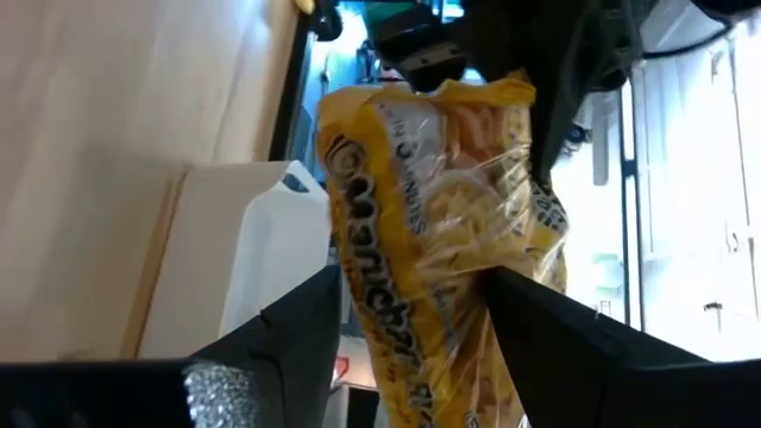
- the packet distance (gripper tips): 1.6 cm
